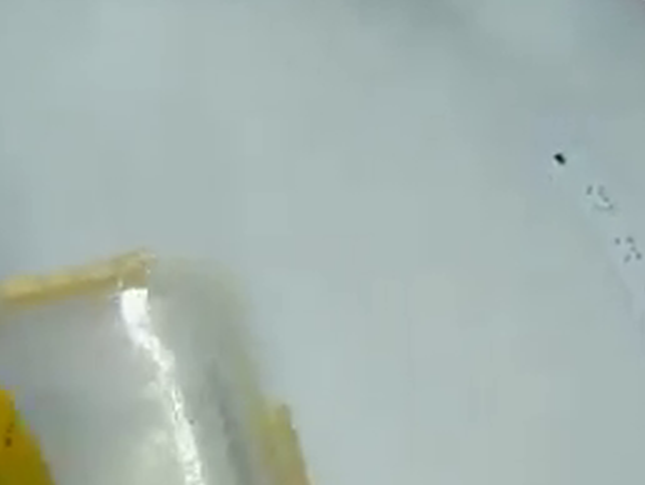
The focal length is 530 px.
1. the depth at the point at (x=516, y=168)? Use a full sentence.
The scene depth at the point at (x=516, y=168) is 13.7 inches.
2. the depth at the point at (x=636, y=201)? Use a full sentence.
The scene depth at the point at (x=636, y=201) is 14.5 inches.
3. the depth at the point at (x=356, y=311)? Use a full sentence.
The scene depth at the point at (x=356, y=311) is 9.9 inches.
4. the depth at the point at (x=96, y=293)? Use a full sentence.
The scene depth at the point at (x=96, y=293) is 9.0 inches.
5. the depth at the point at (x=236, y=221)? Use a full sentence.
The scene depth at the point at (x=236, y=221) is 10.6 inches.
